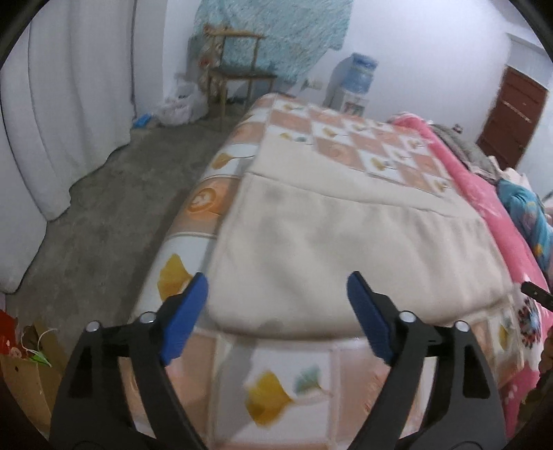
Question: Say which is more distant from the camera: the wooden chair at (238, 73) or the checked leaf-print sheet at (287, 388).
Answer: the wooden chair

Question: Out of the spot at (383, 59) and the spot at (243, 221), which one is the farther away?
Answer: the spot at (383, 59)

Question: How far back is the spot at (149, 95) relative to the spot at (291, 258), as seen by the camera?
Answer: 1.022 m

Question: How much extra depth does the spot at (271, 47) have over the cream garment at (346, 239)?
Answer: 1.215 m

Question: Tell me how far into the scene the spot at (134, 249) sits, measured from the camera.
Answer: 0.665 m

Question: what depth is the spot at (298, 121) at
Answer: 0.456 m

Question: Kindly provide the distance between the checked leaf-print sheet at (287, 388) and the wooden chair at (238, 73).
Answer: 1.491 m

